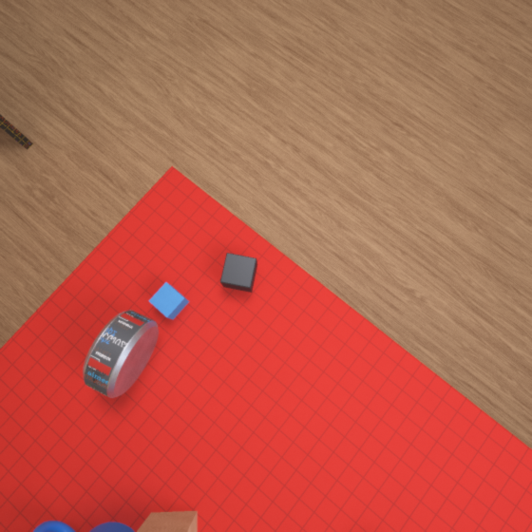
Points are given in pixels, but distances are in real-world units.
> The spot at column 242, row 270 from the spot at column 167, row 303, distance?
3.5 inches
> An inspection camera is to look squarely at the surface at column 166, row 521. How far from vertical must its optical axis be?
90°
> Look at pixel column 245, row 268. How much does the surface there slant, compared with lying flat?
0°
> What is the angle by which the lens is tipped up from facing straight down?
12°
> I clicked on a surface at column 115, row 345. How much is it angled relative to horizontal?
13°
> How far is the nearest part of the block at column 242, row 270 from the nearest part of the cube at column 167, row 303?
1.7 inches
